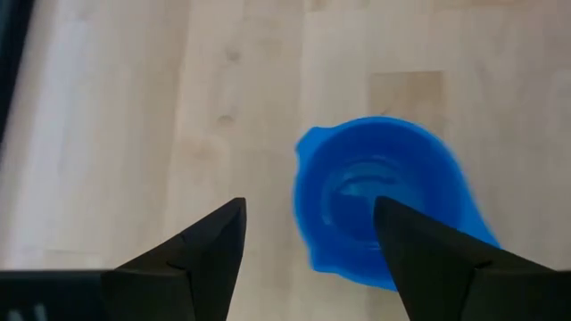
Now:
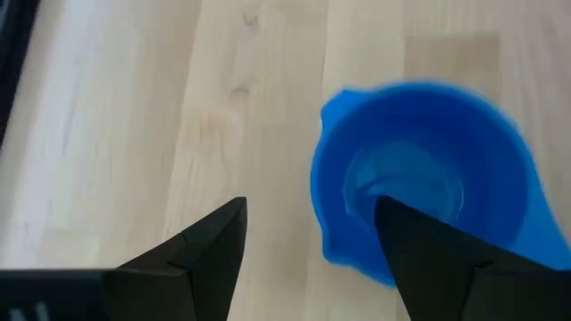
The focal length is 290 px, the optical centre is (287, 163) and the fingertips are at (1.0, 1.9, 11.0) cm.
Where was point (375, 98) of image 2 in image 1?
[342, 131]
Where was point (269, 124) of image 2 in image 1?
[253, 149]
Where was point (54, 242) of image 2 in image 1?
[54, 260]
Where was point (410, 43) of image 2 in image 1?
[372, 80]
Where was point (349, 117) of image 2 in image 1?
[322, 147]
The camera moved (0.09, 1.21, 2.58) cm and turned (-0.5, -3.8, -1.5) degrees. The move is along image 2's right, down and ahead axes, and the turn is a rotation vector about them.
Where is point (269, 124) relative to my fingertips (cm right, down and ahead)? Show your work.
Same point in image 1: (253, 149)
Lens distortion: small
Without the rotation = (253, 149) rotated by (0.5, 3.8, 1.5) degrees = (273, 146)
Shift in y = 146 − 124 = 22 px
Pixels from centre = 146 − 163 = -17 px
Depth = (focal length × move down − pixels from centre × move ahead) / shift = (290 × 1.21 − (-17) × 2.58) / 22 = (350.9 − (-43.86)) / 22 = 394.76 / 22 = 17.9 cm
Right of the camera = (x − centre x) × depth / focal length = (269 − 287) × 17.9 / 290 = -1.1 cm
Down from the camera = (y − centre y) × depth / focal length = (124 − 163) × 17.9 / 290 = -2.4 cm
Offset = (right, down, depth) − fingertips = (-1.1, -2.4, 17.9) − (1.0, 1.9, 11.0) = (-2.1, -4.3, 6.9) cm
If I closed now, would that point be between the fingertips? no
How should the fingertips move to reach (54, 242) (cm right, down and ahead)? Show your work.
Same point in image 1: (54, 260)
Lens distortion: small
Without the rotation = (54, 260) rotated by (0.5, 3.8, 1.5) degrees = (82, 247)
Shift in x = 82 − 54 = 28 px
Pixels from centre = 82 − 287 = -205 px
Depth = (focal length × move right − pixels from centre × move ahead) / shift = (290 × 0.09 − (-205) × 2.58) / 28 = (26.1 − (-528.9)) / 28 = 555 / 28 = 19.8 cm
Right of the camera ≈ -16.2 cm
Down from the camera ≈ 5.5 cm
Offset = (right, down, depth) − fingertips = (-16.2, 5.5, 19.8) − (1.0, 1.9, 11.0) = (-17.2, 3.6, 8.8) cm
If I closed now, would that point be between the fingertips? no
